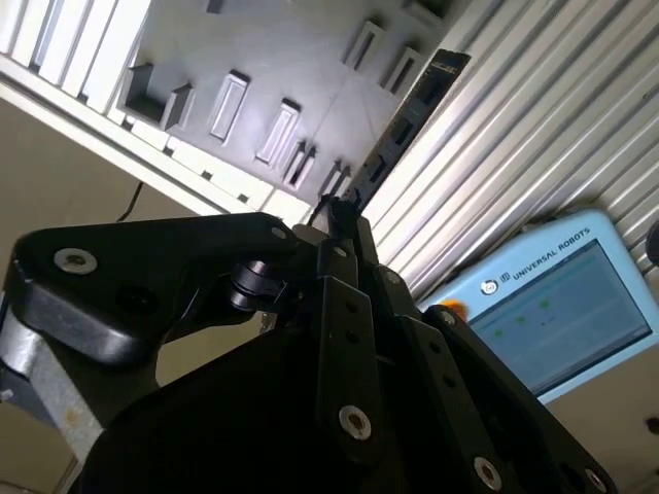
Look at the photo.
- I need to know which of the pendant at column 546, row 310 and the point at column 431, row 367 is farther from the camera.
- The pendant at column 546, row 310.
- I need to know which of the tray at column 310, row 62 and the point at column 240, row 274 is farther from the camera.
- The tray at column 310, row 62.
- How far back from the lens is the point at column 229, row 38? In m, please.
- 0.320 meters.
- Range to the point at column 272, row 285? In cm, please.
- 10.6 centimeters.
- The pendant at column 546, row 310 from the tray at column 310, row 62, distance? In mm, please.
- 338 millimeters.
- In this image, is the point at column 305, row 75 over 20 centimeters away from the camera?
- Yep.
